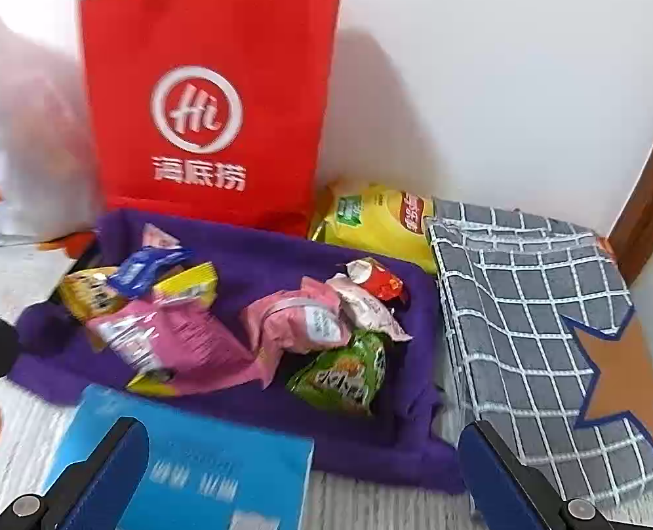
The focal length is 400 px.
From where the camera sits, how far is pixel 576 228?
44.1cm

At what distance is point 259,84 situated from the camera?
307 millimetres

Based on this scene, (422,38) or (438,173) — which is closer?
(422,38)

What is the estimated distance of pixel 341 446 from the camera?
0.24 metres

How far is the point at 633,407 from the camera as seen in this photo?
300mm

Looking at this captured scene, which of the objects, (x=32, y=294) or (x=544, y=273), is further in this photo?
(x=544, y=273)

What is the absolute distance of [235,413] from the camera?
28.5 cm

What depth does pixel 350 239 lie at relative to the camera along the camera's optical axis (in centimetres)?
41.5

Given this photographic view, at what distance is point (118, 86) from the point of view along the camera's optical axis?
12.14 inches

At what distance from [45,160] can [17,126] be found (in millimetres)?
53

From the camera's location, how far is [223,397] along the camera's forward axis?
29.3 centimetres

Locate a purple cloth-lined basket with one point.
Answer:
[360, 441]

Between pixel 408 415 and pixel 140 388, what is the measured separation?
0.20 meters

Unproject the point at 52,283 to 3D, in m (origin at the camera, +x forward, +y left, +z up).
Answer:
(0.351, 0.284, -0.012)

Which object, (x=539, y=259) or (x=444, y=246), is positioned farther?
(x=539, y=259)

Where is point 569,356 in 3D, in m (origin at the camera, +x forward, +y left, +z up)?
(0.351, -0.249, -0.086)

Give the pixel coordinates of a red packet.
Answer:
(377, 278)

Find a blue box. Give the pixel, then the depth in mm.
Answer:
[190, 488], 186 mm

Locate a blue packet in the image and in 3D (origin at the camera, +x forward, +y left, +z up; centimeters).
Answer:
(149, 261), at (29.5, 13.8, 0.5)

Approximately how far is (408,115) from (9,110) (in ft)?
1.41

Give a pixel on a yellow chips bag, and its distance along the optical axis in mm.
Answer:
(374, 219), 427 mm

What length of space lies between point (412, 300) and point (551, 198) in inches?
11.66

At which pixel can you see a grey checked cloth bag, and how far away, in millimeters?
(526,323), 370 millimeters
